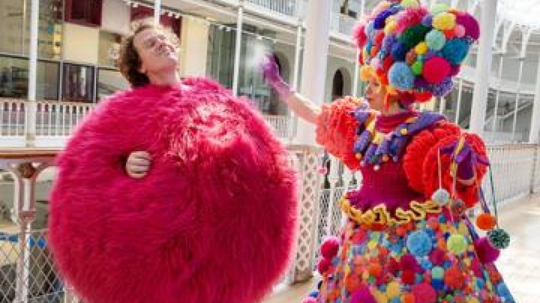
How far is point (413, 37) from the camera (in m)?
1.558
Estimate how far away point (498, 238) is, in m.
1.425
